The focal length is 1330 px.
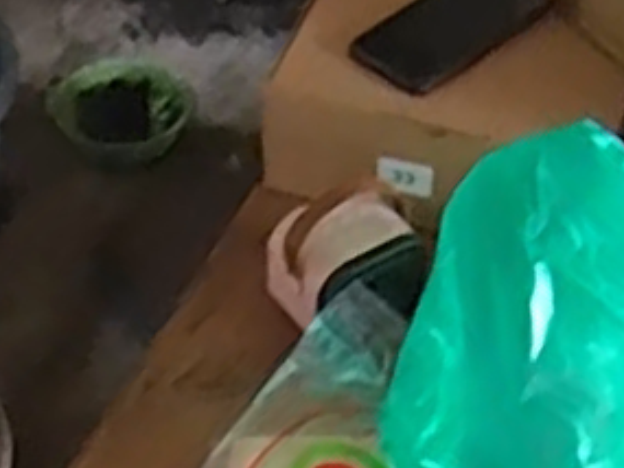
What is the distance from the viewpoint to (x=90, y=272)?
6.466 ft

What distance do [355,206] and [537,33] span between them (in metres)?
0.239

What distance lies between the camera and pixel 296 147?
1023mm

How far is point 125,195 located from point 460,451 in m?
1.298

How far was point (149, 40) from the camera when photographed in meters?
2.473

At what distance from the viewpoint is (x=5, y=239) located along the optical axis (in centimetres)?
206.9

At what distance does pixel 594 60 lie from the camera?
3.351 feet

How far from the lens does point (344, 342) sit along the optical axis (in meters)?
0.881

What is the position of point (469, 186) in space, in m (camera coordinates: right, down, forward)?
(0.091, -0.027, 0.768)

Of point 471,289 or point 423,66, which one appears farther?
point 423,66

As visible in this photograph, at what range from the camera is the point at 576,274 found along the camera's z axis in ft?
2.464

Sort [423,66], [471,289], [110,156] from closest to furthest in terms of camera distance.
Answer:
[471,289] → [423,66] → [110,156]

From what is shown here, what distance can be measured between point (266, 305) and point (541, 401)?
0.298 m

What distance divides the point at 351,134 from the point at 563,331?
308 millimetres

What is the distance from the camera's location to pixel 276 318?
983mm

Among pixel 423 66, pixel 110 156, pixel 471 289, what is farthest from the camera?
pixel 110 156

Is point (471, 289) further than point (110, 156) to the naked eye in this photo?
No

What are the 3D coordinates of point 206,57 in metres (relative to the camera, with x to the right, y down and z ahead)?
(-0.189, -0.319, 2.451)

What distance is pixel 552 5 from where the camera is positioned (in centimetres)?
104.1

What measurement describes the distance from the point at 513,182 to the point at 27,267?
4.419 ft

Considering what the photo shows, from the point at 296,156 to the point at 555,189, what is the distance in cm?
30.7

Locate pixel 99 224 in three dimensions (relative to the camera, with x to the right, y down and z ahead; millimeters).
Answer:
(-315, -14, 2011)
